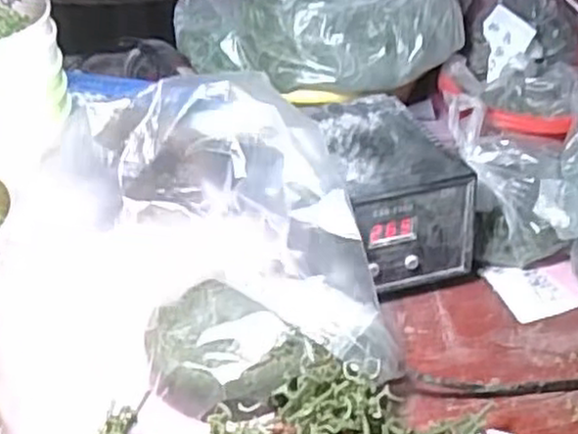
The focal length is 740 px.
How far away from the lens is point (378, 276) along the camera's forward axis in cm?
48.9

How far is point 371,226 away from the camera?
469 millimetres

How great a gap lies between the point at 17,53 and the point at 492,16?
37.9cm

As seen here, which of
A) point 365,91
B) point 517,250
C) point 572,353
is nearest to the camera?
point 572,353

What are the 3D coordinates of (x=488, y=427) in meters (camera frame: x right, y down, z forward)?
(0.115, 0.121, 0.426)

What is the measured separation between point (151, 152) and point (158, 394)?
0.147 m

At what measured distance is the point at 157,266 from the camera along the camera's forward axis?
466 mm

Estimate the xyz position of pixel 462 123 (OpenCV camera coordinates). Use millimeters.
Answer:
(129, -69, 545)

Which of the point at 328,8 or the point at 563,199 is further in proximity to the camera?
the point at 328,8

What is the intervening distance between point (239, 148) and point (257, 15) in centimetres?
16.5

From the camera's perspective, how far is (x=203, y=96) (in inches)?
18.09

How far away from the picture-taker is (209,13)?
2.036 feet

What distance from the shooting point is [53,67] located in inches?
18.46

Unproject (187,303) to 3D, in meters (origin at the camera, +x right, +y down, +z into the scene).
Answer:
(-0.063, 0.054, 0.462)

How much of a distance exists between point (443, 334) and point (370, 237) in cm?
8.1

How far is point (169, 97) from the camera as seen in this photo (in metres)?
0.465

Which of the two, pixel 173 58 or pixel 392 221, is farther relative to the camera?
pixel 173 58

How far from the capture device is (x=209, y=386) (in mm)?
422

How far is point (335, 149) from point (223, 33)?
169mm

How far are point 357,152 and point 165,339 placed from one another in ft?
0.579

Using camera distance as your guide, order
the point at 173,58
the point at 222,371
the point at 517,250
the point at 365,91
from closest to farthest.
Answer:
the point at 222,371
the point at 517,250
the point at 365,91
the point at 173,58

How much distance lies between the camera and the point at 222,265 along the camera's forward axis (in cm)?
46.5

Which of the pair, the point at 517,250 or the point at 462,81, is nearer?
the point at 517,250
